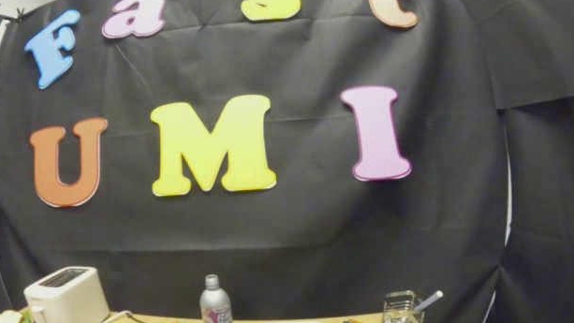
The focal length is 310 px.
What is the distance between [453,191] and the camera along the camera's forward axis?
0.779m

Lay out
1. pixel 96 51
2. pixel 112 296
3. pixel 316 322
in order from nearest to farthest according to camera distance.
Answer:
pixel 316 322, pixel 112 296, pixel 96 51

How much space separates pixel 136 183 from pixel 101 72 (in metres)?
0.477

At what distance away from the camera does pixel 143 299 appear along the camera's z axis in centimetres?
76.2

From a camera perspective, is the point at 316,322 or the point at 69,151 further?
the point at 69,151

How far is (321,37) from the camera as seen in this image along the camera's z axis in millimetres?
883

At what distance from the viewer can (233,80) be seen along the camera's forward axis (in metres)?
0.876

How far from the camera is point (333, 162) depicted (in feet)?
2.682

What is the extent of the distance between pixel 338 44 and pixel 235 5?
39.2cm

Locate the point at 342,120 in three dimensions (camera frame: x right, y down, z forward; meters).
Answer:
(0.155, -0.134, 0.832)

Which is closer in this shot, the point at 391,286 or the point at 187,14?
the point at 391,286

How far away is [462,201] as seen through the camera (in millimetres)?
772

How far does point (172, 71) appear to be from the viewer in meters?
0.877

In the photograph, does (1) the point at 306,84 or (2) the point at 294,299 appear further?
(1) the point at 306,84

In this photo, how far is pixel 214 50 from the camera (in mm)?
890

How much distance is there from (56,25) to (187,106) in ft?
2.791

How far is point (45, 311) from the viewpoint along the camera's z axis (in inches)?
16.37

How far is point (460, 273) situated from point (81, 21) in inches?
67.86

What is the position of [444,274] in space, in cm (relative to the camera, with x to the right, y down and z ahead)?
(48.6, 36.0, 75.7)

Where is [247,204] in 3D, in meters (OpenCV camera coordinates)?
(-0.108, 0.133, 0.813)

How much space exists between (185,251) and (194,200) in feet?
0.551

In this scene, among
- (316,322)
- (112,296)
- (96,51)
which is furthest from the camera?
(96,51)

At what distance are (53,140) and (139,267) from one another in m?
0.586
